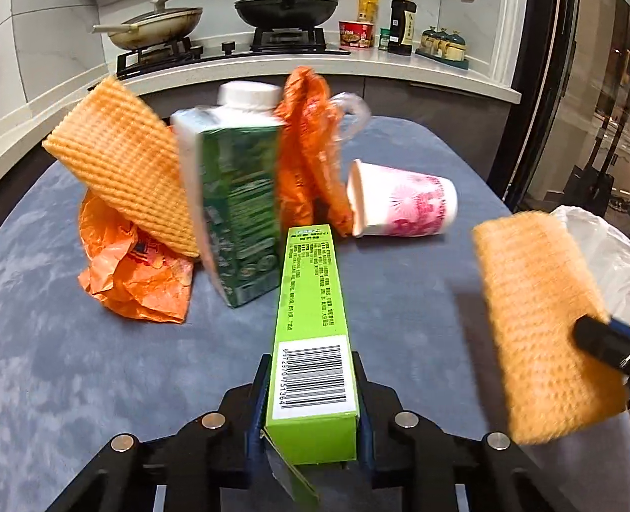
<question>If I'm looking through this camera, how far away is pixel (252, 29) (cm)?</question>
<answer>Roughly 99.0 cm.</answer>
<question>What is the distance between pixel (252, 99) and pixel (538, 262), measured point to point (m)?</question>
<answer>I get 0.174 m.</answer>
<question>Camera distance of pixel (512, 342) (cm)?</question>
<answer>13.2 cm.</answer>
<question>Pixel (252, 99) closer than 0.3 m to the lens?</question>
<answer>yes</answer>
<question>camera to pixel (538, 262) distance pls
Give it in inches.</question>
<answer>5.6 in or so.</answer>
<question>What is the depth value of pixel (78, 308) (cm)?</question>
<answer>Estimated at 18.8 cm.</answer>
